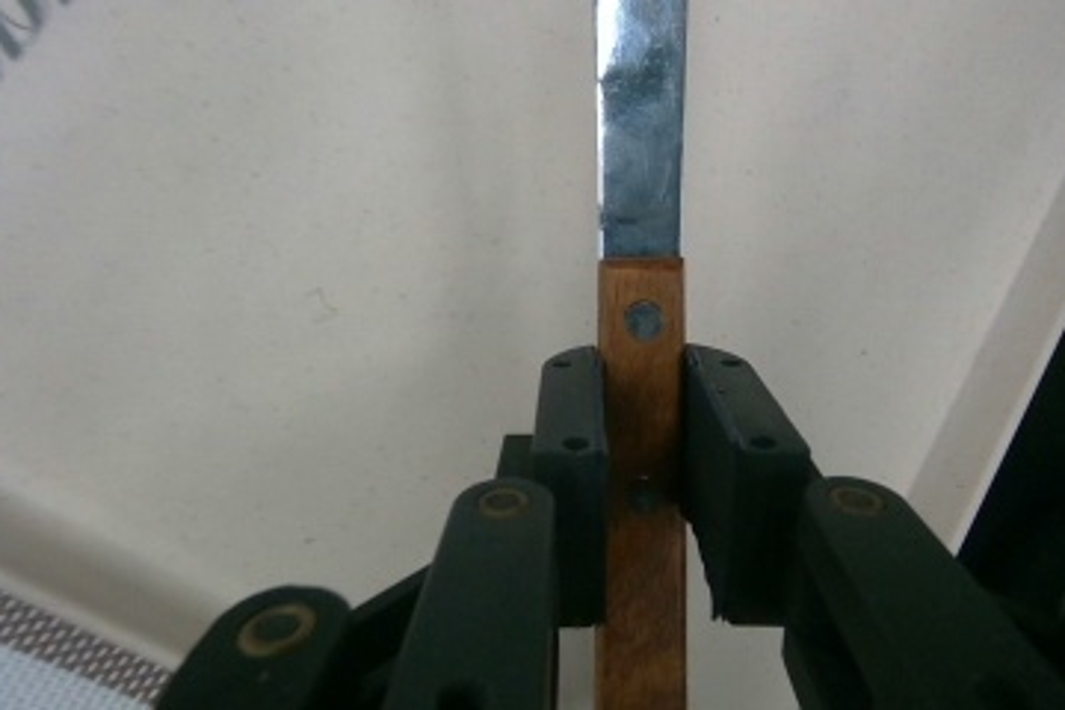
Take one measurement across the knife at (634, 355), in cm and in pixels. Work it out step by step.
Real span ≈ 1.1 cm
Endpoints: (602, 355), (678, 355)
Span in the image = 678 - 602 = 76 px
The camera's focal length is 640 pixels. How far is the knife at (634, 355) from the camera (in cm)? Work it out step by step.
Distance = focal length * real span / span in the image = 640 * 1.1 / 76 = 9.3 cm
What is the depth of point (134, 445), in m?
0.116
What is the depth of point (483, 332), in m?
0.133
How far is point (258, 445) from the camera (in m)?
0.121
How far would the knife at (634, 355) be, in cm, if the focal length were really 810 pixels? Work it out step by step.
Distance = focal length * real span / span in the image = 810 * 1.1 / 76 = 11.7 cm
